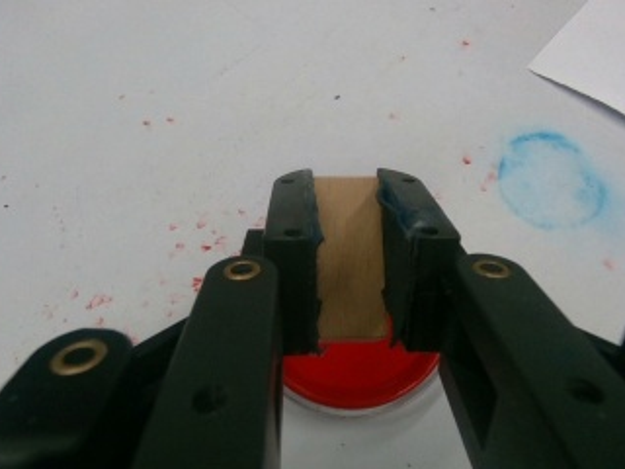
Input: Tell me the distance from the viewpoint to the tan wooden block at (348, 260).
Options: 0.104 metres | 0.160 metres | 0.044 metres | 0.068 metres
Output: 0.104 metres
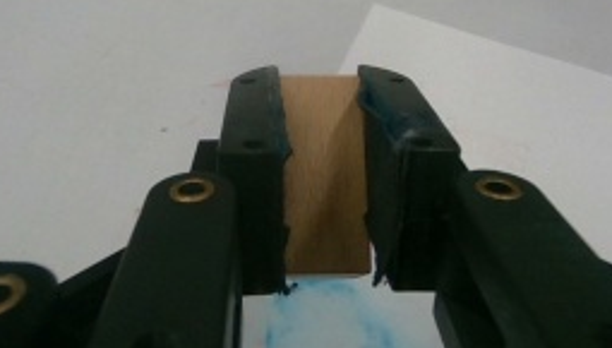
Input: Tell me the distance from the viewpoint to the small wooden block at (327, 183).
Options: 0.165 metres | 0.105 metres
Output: 0.105 metres
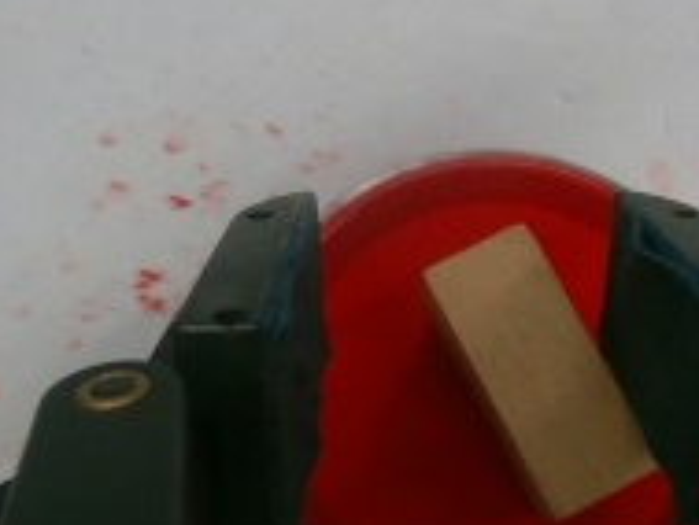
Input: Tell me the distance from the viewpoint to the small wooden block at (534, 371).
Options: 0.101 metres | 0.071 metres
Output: 0.101 metres
